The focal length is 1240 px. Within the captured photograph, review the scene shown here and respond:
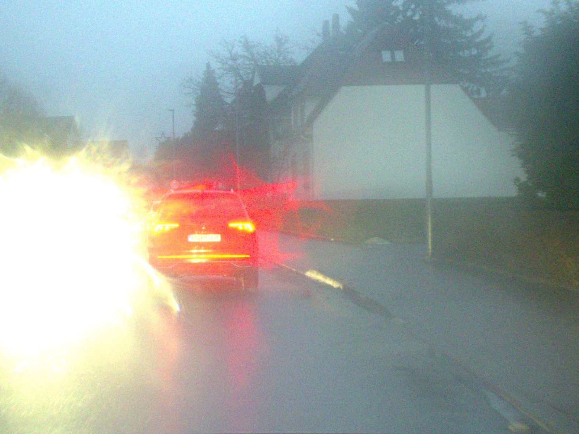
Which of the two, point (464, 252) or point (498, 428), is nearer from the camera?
point (498, 428)

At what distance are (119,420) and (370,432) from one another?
1749mm

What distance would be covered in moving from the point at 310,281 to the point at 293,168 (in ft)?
142

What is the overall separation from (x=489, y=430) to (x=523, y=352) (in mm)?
3721

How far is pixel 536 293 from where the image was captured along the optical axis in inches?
724

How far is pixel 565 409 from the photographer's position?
8.76m

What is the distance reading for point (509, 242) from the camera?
2077cm

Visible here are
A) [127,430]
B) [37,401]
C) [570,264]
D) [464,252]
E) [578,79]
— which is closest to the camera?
[127,430]

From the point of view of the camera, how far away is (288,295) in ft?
63.2

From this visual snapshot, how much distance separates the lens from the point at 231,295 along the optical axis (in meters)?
19.1

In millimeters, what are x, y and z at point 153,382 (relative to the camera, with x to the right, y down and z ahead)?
(-1151, 1390, 10490)

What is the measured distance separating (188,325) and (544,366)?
9135mm

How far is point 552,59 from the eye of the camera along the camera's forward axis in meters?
15.9

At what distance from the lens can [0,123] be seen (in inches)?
2675

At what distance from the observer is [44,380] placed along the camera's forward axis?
1040cm

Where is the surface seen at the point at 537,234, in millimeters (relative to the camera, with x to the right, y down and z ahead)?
(3765, 263, 18803)

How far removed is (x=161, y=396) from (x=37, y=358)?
2.82 meters

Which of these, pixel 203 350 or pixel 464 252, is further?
pixel 464 252

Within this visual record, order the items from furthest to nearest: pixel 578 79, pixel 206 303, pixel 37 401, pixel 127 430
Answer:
pixel 206 303, pixel 578 79, pixel 37 401, pixel 127 430

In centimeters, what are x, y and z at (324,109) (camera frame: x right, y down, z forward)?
(180, -548, 6364)

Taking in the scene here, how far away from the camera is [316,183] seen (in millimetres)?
62312

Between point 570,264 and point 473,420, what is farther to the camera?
point 570,264

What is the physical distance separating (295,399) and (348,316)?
52689 millimetres
